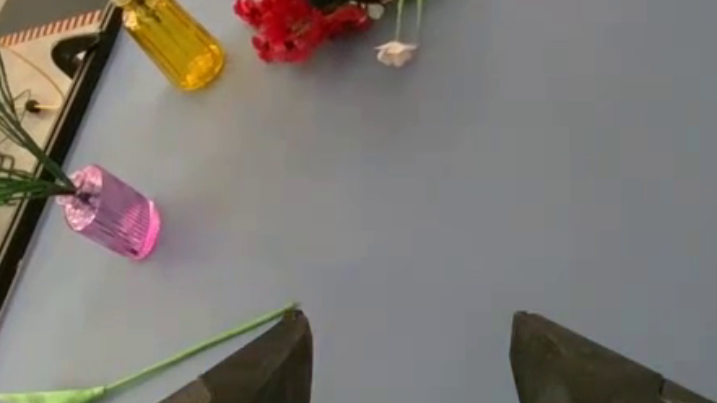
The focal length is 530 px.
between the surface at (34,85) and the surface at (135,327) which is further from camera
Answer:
the surface at (34,85)
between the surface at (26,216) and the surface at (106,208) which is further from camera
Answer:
the surface at (26,216)
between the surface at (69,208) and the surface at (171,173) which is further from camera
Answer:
the surface at (171,173)
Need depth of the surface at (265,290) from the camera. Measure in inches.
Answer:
~15.9 inches
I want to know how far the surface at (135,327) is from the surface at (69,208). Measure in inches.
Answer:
~4.5 inches
